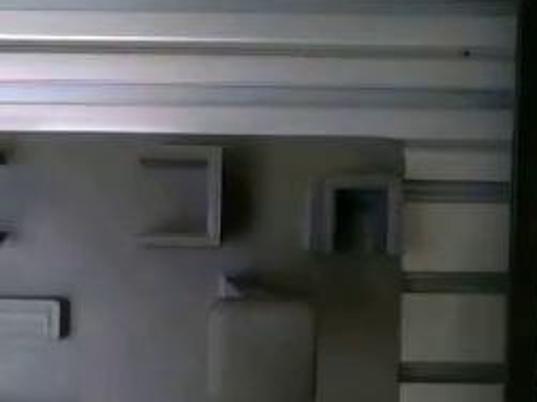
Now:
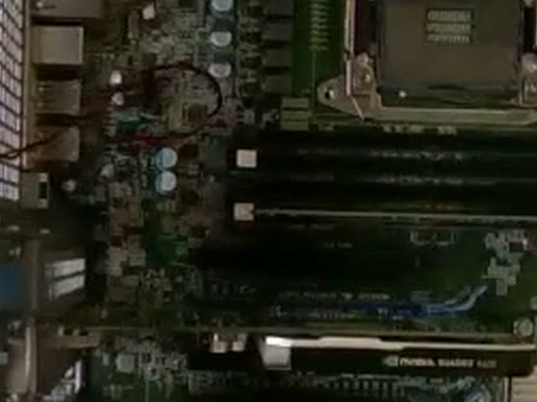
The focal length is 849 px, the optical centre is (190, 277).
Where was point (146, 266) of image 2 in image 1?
out of view
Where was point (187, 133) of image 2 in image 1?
out of view
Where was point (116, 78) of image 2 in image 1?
out of view
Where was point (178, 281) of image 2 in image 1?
out of view
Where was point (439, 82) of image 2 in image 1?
out of view
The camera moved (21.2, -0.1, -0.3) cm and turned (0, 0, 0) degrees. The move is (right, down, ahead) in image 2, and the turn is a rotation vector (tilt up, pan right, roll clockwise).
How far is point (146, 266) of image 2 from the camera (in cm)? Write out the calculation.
Match in image 1: out of view, so can't triangulate
Depth ~ 34.7 cm
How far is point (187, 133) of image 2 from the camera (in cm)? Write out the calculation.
Match in image 1: out of view, so can't triangulate
Depth ~ 33.5 cm
